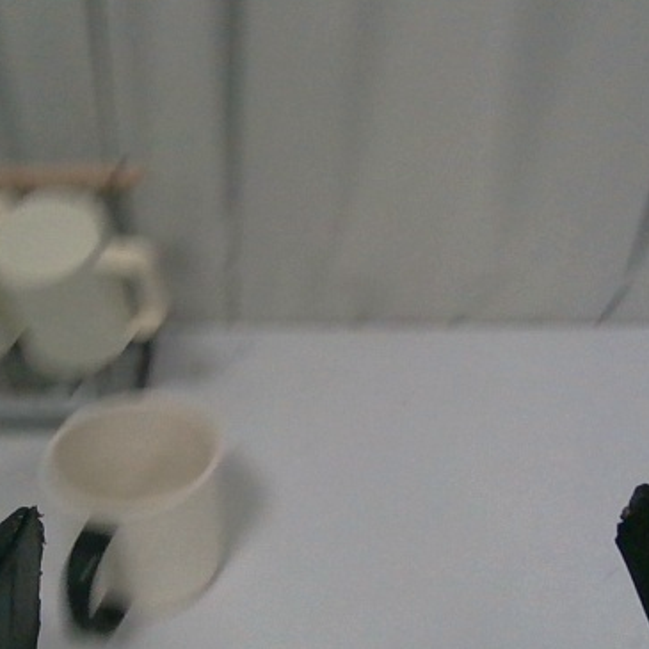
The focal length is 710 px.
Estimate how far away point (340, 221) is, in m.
0.569
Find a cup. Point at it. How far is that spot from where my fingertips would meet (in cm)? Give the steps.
Where the fingertips would meet: pixel (300, 510), depth: about 10.0 cm
Cup: pixel (130, 468), depth: about 43.7 cm
Ahead = object depth - fingertip depth = 43.7 - 10.0 = 33.7 cm
Right of the fingertips: about -7.8 cm
Down from the fingertips: about 5.0 cm
Total distance = sqrt(ahead^2 + right^2 + down^2) = sqrt(33.7^2 + (-7.8)^2 + 5.0^2) = 35.0 cm
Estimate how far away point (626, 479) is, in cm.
47.8
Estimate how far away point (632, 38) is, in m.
0.475
